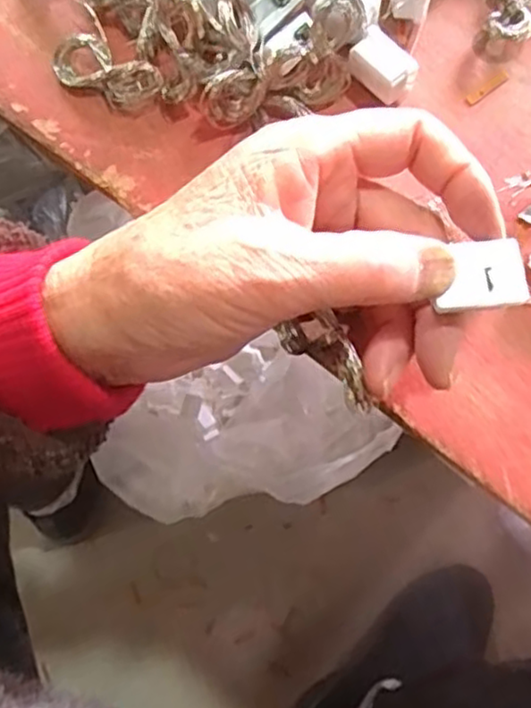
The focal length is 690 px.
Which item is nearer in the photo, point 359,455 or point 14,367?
point 14,367

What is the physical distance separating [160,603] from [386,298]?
2.079ft

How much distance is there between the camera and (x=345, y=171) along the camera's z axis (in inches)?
7.95

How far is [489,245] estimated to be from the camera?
20.1cm

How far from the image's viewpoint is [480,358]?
0.253 m

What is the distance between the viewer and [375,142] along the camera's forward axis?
0.199m

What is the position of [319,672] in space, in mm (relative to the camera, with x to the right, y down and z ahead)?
(54, 302, 733)

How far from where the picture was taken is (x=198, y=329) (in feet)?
0.615

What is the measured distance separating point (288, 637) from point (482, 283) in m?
0.621

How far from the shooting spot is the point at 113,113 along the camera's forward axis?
274mm

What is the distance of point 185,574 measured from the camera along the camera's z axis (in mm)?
752

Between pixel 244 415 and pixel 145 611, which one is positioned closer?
pixel 244 415

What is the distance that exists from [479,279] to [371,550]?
0.602m

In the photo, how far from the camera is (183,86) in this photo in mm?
261

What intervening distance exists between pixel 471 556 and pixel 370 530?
0.342 feet

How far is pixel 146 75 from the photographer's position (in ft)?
0.870

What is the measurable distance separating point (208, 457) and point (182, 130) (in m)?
0.381

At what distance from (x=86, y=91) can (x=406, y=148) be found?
0.479 ft

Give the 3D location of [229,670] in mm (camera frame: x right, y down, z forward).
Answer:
(-35, 303, 739)

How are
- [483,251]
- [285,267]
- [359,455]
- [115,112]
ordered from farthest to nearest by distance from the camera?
[359,455] → [115,112] → [483,251] → [285,267]

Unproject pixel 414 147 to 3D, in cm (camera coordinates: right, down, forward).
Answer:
(4.6, -6.3, 20.2)

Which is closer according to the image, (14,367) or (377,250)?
(377,250)

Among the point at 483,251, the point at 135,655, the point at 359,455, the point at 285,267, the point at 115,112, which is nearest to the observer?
the point at 285,267
